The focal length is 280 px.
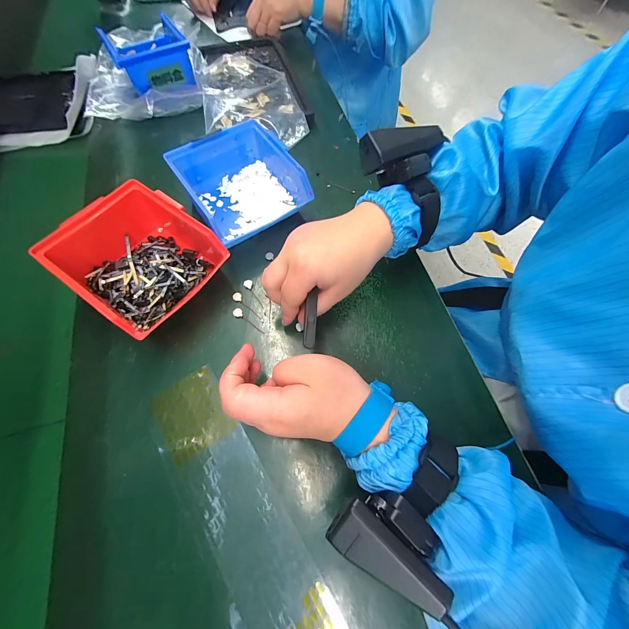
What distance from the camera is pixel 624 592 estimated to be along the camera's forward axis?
16.7cm

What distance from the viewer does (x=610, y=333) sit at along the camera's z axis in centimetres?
19.3

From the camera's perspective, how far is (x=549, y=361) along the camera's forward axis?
22.0 cm

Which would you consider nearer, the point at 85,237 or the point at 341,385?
the point at 341,385

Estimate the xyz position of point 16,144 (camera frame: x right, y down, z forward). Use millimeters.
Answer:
(-442, -252, 417)

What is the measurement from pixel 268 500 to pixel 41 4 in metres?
1.374

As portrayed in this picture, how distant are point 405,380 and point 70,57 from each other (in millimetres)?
1368

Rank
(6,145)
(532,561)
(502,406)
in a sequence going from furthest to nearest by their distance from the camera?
1. (6,145)
2. (502,406)
3. (532,561)

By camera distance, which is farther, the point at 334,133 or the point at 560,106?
the point at 334,133

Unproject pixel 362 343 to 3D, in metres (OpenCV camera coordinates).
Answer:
(0.051, 0.030, 0.294)

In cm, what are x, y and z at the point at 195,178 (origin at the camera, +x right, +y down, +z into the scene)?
(-15.2, -17.3, 35.8)

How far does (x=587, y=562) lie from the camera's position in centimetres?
16.6

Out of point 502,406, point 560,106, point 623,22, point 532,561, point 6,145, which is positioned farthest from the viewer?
point 623,22

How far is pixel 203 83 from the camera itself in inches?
17.22

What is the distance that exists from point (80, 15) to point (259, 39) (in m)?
0.737

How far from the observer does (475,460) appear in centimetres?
19.9

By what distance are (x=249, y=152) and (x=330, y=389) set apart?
0.338 metres

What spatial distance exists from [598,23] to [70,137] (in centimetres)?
266.9

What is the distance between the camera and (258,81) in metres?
0.453

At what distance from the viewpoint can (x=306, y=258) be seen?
0.231m

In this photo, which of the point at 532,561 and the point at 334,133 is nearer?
the point at 532,561

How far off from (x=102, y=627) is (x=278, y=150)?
0.452m

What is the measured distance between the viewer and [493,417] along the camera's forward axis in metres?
0.262
